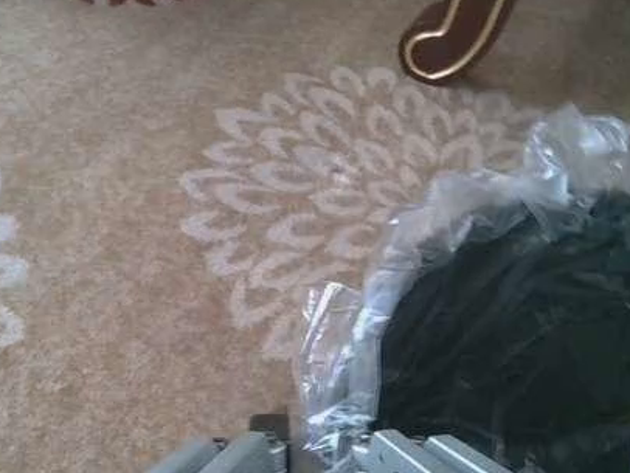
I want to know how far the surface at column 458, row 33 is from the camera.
Depth: 0.665 m.
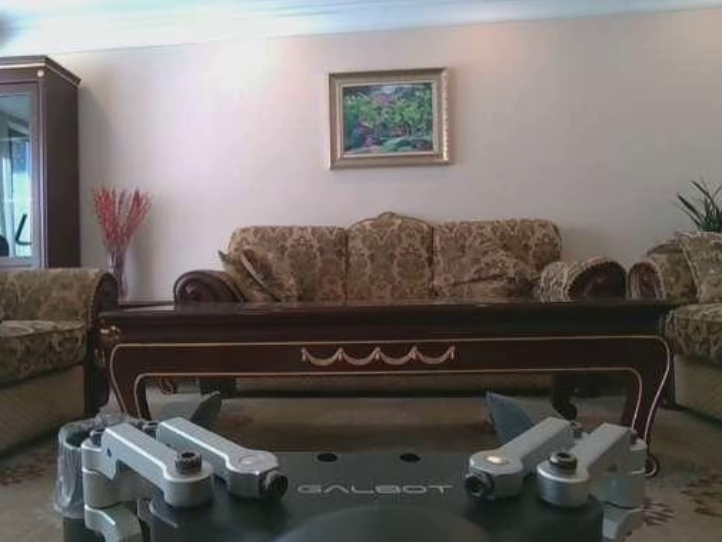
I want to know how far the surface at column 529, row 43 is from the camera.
Depth: 3.774 m.
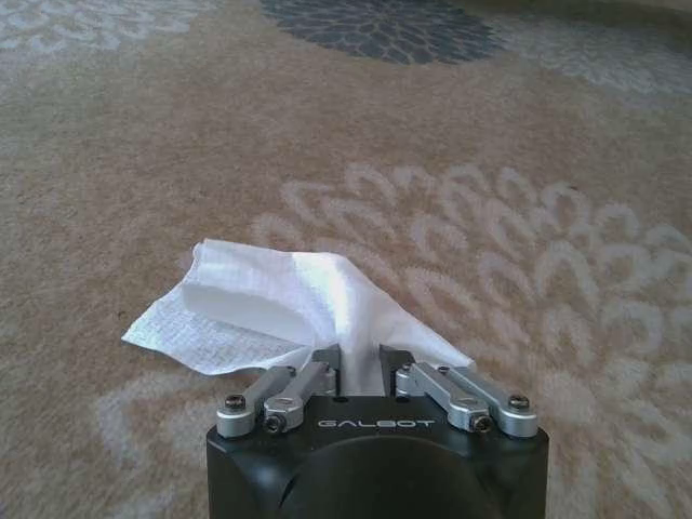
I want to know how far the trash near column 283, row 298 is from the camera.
Depth: 0.222 m.
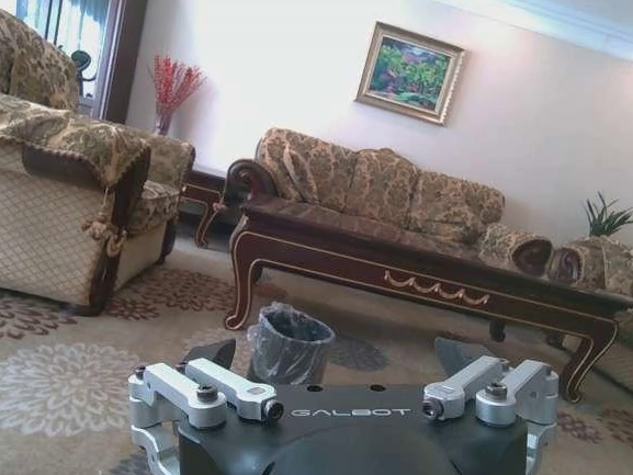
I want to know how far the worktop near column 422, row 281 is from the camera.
Depth: 1.762 m.
